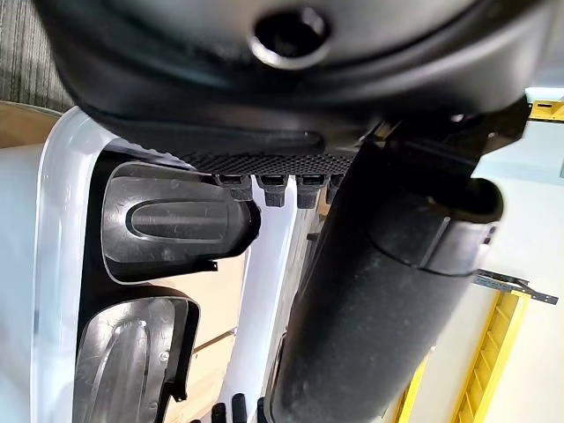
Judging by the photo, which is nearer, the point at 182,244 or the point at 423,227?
the point at 423,227

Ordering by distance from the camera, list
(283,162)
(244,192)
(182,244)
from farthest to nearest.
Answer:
(182,244) > (244,192) > (283,162)

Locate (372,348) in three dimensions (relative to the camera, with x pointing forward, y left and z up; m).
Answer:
(0.081, -0.023, -0.037)

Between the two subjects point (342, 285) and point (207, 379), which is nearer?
point (342, 285)

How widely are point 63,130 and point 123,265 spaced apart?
16.1cm

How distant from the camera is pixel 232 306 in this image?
1.746 feet

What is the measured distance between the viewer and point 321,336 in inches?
3.36

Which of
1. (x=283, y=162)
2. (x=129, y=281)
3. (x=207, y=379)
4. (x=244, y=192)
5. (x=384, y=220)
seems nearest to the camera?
(x=384, y=220)

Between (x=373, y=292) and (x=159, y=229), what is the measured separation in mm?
329

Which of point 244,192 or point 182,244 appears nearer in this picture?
point 244,192

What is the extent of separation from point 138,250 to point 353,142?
1.104 feet

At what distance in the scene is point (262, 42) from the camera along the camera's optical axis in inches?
1.76

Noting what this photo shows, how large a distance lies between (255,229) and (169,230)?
0.592ft

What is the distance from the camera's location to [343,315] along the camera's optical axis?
0.080 metres

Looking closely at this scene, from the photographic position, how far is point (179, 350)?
15.57 inches

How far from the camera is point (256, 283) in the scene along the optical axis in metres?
0.580

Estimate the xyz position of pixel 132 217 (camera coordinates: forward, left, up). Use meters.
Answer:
(0.307, 0.189, 0.009)

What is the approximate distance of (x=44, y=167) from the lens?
0.214m

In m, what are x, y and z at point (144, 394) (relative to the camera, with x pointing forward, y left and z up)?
(0.374, 0.212, -0.238)

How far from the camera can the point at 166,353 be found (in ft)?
1.253

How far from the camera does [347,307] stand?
0.257 feet

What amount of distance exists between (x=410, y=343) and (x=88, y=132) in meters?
0.263

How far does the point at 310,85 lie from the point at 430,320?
0.220 ft
